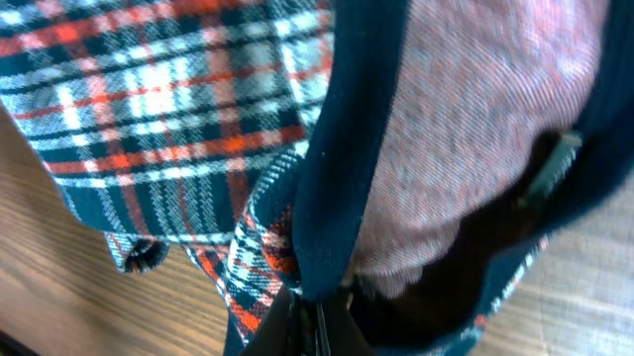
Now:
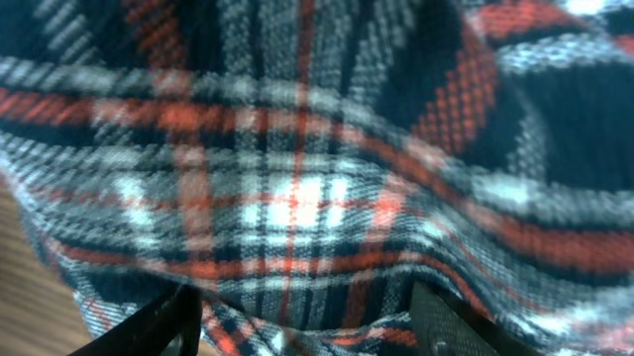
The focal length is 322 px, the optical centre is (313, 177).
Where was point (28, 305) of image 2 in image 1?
[143, 301]
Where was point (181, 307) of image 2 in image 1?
on the gripper
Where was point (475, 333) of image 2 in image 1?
on the gripper
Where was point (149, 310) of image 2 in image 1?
on the gripper
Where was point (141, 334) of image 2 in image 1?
on the gripper
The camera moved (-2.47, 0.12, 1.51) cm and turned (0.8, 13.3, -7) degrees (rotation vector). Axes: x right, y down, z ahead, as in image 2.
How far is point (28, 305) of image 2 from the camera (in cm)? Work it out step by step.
Match in image 1: (143, 301)
Lens distortion: small
Corrected for the turn = (143, 301) rotated by (-0.8, -13.3, 7) degrees = (12, 298)
Disparity in x = 12 - 28 = -16 px
Pixels from centre = 12 - 313 = -301 px
Depth = (focal length × move right - pixels from centre × move ahead) / disparity = (322 × (-2.47) - (-301) × 1.51) / (-16) = (-795.34 - (-454.51)) / (-16) = -340.83 / (-16) = 21.3 cm
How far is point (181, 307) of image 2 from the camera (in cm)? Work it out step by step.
Match in image 1: it moves with the camera, so can't triangulate
Depth by eye ≈ 7.9 cm
